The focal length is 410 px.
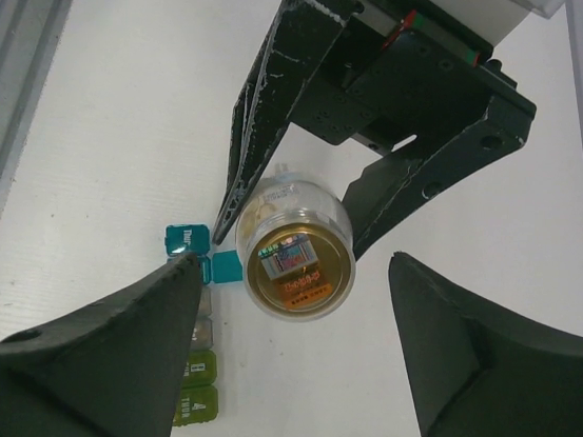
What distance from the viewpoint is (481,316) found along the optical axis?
0.287ft

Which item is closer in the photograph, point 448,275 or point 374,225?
point 374,225

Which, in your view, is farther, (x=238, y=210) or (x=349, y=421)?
(x=349, y=421)

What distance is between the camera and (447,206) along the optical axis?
502 mm

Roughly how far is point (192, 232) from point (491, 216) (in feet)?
1.23

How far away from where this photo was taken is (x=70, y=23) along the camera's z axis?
42.4cm

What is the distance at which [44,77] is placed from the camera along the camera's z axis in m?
0.41

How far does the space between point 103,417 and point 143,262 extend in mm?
327

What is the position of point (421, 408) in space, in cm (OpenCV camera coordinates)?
(3.7, 5.4, 11.5)

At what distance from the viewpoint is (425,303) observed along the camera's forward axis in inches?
4.34

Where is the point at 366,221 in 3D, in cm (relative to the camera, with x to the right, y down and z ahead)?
(3.4, 0.1, 18.6)

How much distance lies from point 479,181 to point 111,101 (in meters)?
0.45

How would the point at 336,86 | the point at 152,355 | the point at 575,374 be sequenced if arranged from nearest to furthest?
the point at 575,374
the point at 152,355
the point at 336,86

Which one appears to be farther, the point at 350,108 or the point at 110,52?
the point at 110,52

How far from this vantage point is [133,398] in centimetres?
9.2

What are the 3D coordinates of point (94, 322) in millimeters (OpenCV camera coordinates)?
(-41, 21, 85)

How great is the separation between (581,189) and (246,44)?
0.51 m

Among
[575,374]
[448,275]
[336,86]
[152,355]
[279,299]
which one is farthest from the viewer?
[448,275]

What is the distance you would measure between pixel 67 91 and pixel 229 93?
16.1 cm

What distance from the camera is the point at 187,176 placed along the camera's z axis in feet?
1.38

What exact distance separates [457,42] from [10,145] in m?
0.40

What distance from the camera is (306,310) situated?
0.477 ft

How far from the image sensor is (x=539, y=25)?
0.64 meters
